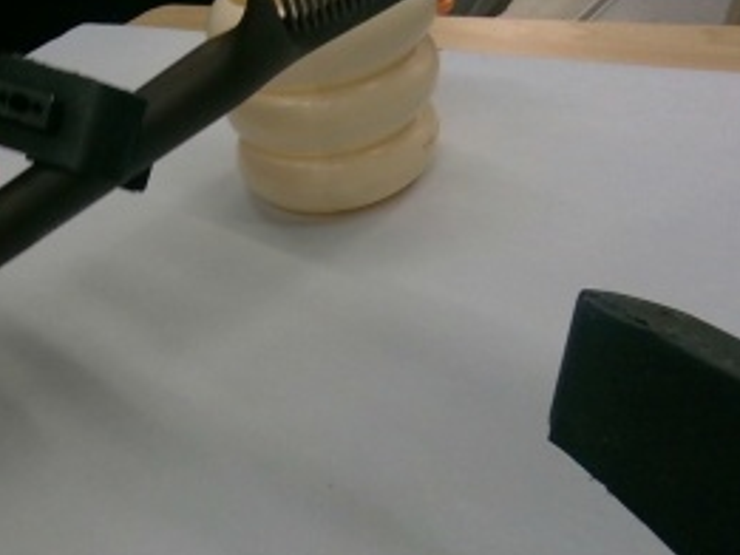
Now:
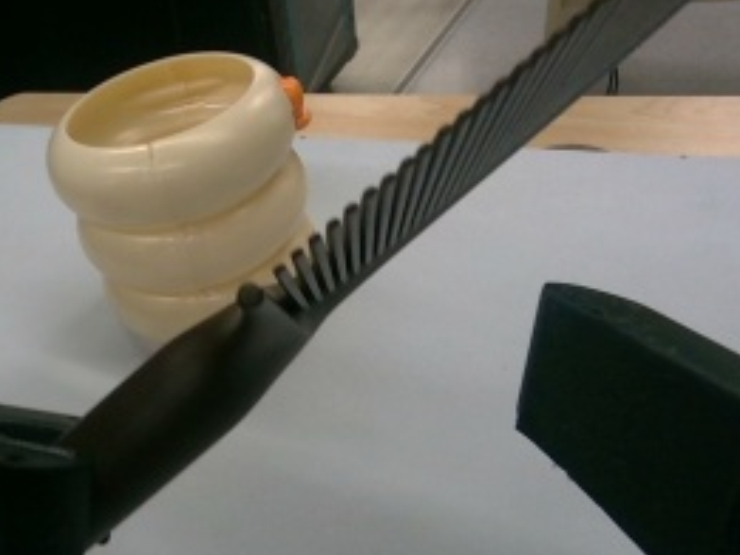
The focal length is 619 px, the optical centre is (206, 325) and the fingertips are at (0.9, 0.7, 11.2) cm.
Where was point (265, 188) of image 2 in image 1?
[397, 65]
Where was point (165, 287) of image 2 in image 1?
[295, 150]
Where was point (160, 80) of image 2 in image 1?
out of view
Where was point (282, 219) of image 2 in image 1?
[408, 100]
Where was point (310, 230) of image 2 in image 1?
[435, 120]
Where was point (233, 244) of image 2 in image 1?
[361, 113]
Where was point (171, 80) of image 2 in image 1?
out of view
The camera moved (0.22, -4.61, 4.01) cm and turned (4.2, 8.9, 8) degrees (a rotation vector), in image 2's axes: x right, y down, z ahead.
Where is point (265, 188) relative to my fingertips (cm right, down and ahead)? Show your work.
Same point in image 1: (397, 65)
Lens distortion: small
Without the rotation = (397, 65) rotated by (-4.2, -8.9, -8) degrees = (260, 108)
Shift in y = 108 - 188 = -80 px
Pixels from centre = 108 - 325 = -217 px
Depth = (focal length × move down - pixels from centre × move ahead) / shift = (619 × (-4.61) - (-217) × 4.01) / (-80) = (-2853.59 - (-870.17)) / (-80) = -1983.42 / (-80) = 24.8 cm
Right of the camera = (x - centre x) × depth / focal length = (265 - 206) × 24.8 / 619 = 2.4 cm
Down from the camera = (y - centre y) × depth / focal length = (188 - 325) × 24.8 / 619 = -5.5 cm
From the fingertips = (right, down, depth) - fingertips = (2.4, -5.5, 24.8) - (0.9, 0.7, 11.2) = (1.5, -6.2, 13.6) cm
Between the fingers? no
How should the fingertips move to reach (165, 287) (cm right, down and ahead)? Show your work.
Same point in image 1: (295, 150)
Lens distortion: small
Without the rotation = (295, 150) rotated by (-4.2, -8.9, -8) degrees = (176, 195)
Shift in y = 195 - 287 = -92 px
Pixels from centre = 195 - 325 = -130 px
Depth = (focal length × move down - pixels from centre × move ahead) / shift = (619 × (-4.61) - (-130) × 4.01) / (-92) = (-2853.59 - (-521.3)) / (-92) = -2332.29 / (-92) = 25.4 cm
Right of the camera = (x - centre x) × depth / focal length = (165 - 206) × 25.4 / 619 = -1.7 cm
Down from the camera = (y - centre y) × depth / focal length = (287 - 325) × 25.4 / 619 = -1.6 cm
From the fingertips = (right, down, depth) - fingertips = (-1.7, -1.6, 25.4) - (0.9, 0.7, 11.2) = (-2.6, -2.3, 14.2) cm
Between the fingers? no
